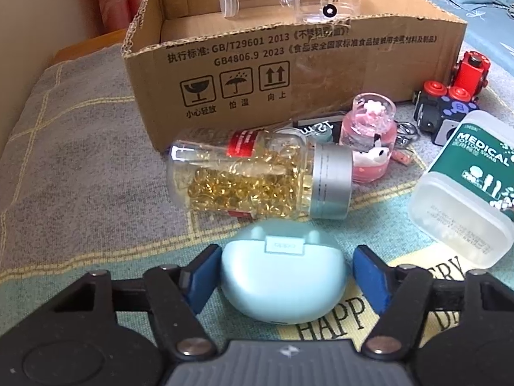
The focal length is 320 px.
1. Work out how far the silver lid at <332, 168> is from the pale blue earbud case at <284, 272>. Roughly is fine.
They're about 54 millimetres apart.
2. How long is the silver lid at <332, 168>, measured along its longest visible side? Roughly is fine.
37 millimetres end to end.
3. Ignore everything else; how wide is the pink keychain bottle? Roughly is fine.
32 millimetres wide.
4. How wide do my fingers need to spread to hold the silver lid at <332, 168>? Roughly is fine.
That'd be about 19 millimetres.
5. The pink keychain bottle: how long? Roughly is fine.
That's around 54 millimetres.
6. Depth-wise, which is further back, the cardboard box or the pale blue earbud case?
That would be the cardboard box.
